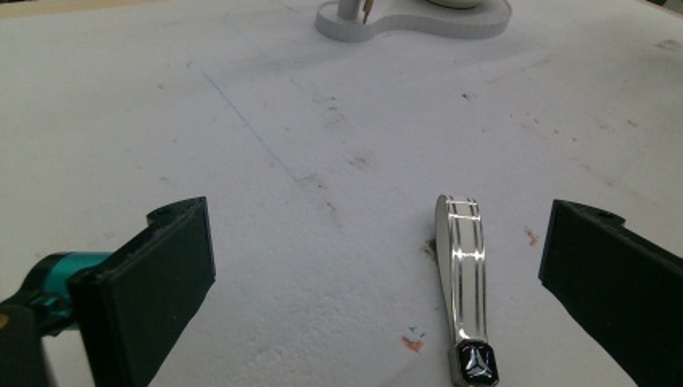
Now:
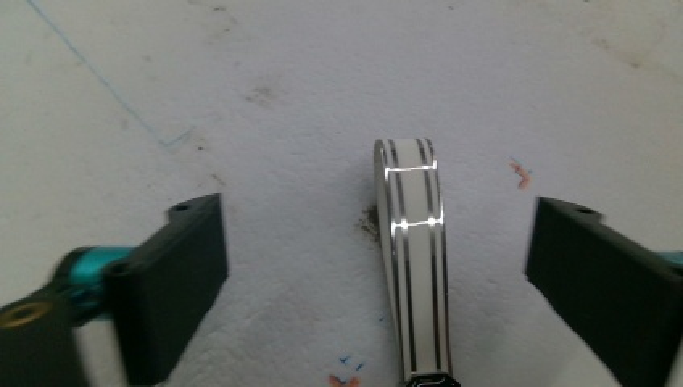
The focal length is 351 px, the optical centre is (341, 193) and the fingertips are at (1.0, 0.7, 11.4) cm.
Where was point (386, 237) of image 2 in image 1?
[446, 257]
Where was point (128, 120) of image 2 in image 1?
[273, 162]
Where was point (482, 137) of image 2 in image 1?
[505, 211]
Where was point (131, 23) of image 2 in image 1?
[277, 108]
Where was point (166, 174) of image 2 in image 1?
[297, 198]
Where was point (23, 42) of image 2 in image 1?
[212, 109]
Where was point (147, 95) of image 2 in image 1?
[286, 150]
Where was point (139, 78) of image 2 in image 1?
[281, 139]
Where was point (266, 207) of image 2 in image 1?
[362, 227]
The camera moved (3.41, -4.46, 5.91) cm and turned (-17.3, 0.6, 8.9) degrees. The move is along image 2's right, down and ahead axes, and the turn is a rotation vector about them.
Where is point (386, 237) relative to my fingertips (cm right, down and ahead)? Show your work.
In image 1: (446, 257)
Lens distortion: small
Without the rotation = (446, 257) rotated by (17.3, -0.6, -8.9) degrees = (442, 134)
Parallax in y = 134 - 237 = -103 px
Pixels from centre = 134 - 193 = -59 px
Depth = (focal length * move down - pixels from centre * move ahead) / parallax = (351 * (-4.46) - (-59) * 5.91) / (-103) = (-1565.46 - (-348.69)) / (-103) = -1216.77 / (-103) = 11.8 cm
Right of the camera = (x - centre x) * depth / focal length = (386 - 341) * 11.8 / 351 = 1.5 cm
Down from the camera = (y - centre y) * depth / focal length = (237 - 193) * 11.8 / 351 = 1.5 cm
Offset = (right, down, depth) - fingertips = (1.5, 1.5, 11.8) - (1.0, 0.7, 11.4) = (0.5, 0.8, 0.4) cm
Would closing now pinch that exact spot? yes
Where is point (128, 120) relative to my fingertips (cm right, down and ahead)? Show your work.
In image 1: (273, 162)
Lens distortion: small
Without the rotation = (273, 162) rotated by (17.3, -0.6, -8.9) degrees = (251, 62)
Parallax in x = 251 - 128 = 123 px
Pixels from centre = 251 - 341 = -90 px
Depth = (focal length * move right - pixels from centre * move ahead) / parallax = (351 * 3.41 - (-90) * 5.91) / 123 = (1196.91 - (-531.9)) / 123 = 1728.81 / 123 = 14.1 cm
Right of the camera ≈ -8.7 cm
Down from the camera ≈ -3.0 cm
Offset = (right, down, depth) - fingertips = (-8.7, -3.0, 14.1) - (1.0, 0.7, 11.4) = (-9.7, -3.7, 2.7) cm
Would closing now pinch that exact spot? no
